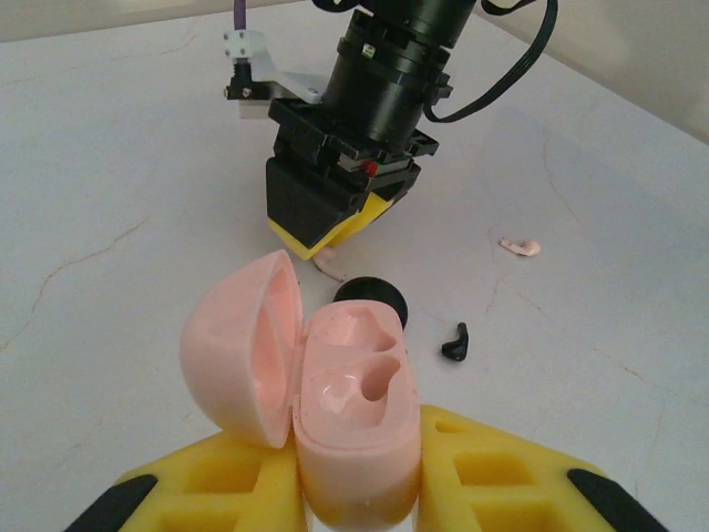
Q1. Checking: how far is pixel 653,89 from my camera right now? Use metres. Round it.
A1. around 0.63 metres

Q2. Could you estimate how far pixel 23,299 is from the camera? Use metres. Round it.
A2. around 0.25 metres

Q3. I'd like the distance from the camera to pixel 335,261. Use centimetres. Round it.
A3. around 32 centimetres

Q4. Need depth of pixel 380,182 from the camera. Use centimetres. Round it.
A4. around 24 centimetres

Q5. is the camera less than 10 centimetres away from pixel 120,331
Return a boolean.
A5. false

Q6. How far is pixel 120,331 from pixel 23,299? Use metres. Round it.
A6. around 0.06 metres

